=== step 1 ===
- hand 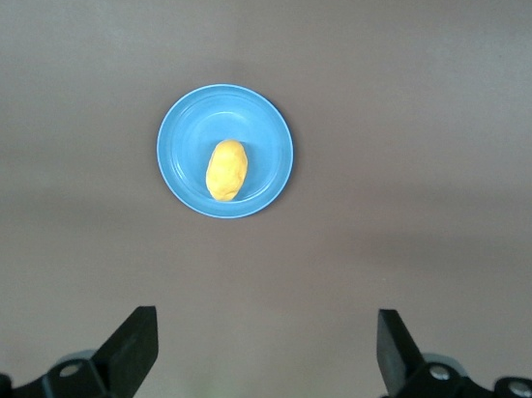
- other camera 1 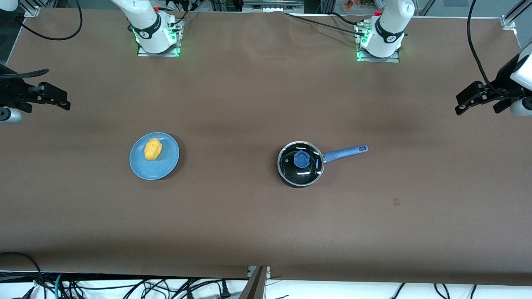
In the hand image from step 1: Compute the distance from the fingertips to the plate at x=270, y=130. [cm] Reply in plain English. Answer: The distance separating the plate at x=270, y=130 from the fingertips is 41.5 cm.
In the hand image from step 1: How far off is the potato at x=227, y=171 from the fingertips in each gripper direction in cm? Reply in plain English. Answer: Expressed in the hand's own frame, the displacement to the potato at x=227, y=171 is 8.1 cm left, 3.0 cm up and 36.1 cm forward.
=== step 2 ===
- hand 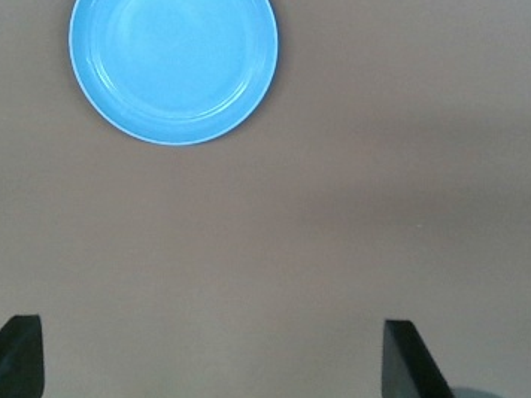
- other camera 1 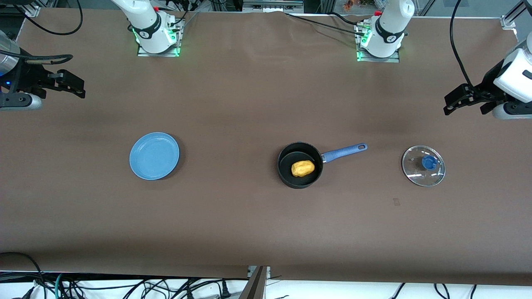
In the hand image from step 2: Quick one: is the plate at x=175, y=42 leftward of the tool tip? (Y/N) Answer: Y
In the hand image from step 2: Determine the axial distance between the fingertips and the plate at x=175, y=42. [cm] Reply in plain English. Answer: Along where the gripper points, the separation between its tips and the plate at x=175, y=42 is 41.9 cm.
